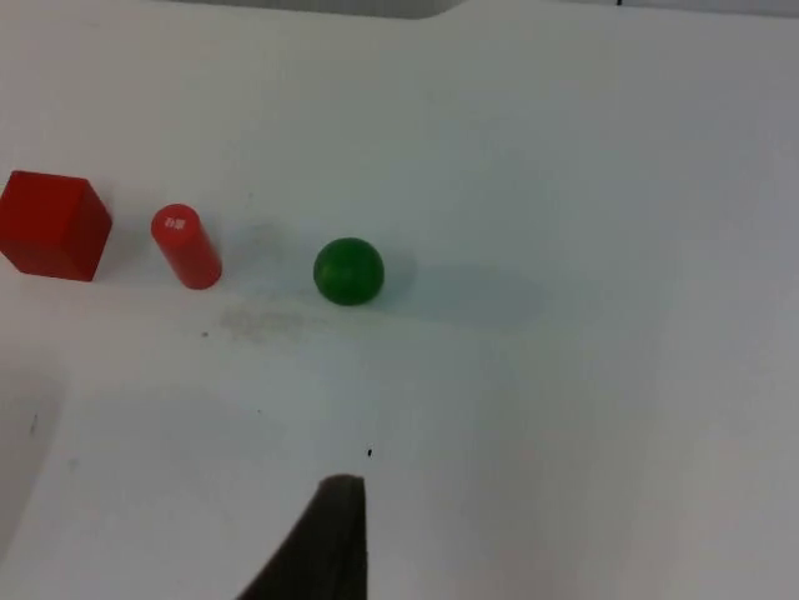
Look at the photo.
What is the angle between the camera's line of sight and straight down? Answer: 27 degrees
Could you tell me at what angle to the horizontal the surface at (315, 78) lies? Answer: 0 degrees
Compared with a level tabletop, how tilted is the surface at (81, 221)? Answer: 90 degrees
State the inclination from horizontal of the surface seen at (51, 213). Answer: 2 degrees
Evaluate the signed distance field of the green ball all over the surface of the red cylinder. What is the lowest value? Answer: 63mm
